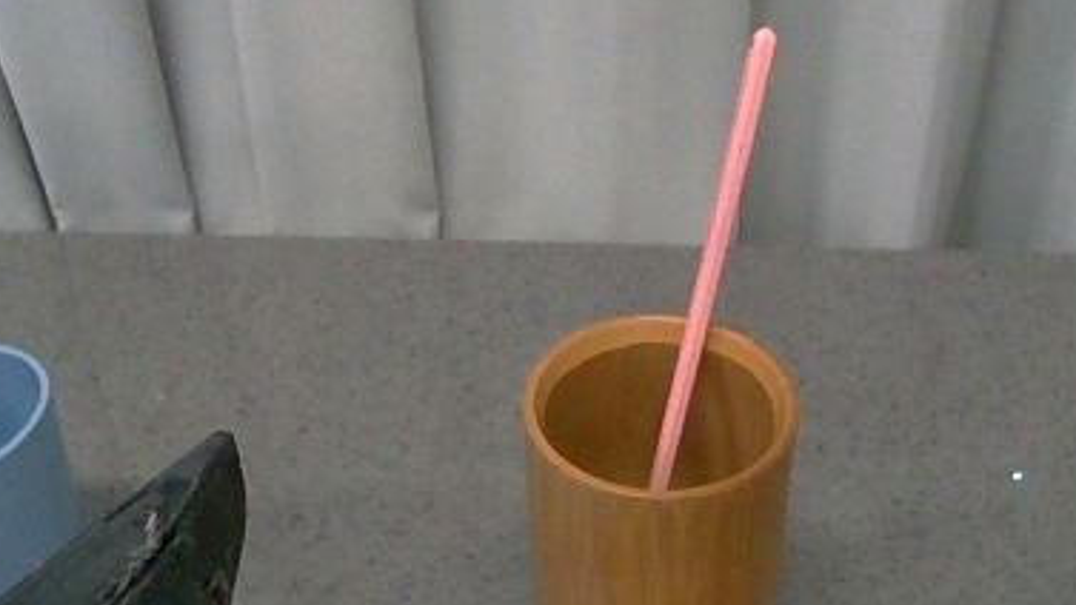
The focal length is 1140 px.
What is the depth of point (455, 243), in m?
0.645
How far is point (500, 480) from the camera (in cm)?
48.8
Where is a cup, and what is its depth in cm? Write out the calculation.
Pixel: (655, 580)
Edge pixels: (535, 546), (780, 546)
Size in the image = 780 - 535 = 245 px
Real size ≈ 7.3 cm
Distance = focal length × real size / size in the image = 1140 × 7.3 / 245 = 34.0 cm
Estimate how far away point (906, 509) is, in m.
0.472
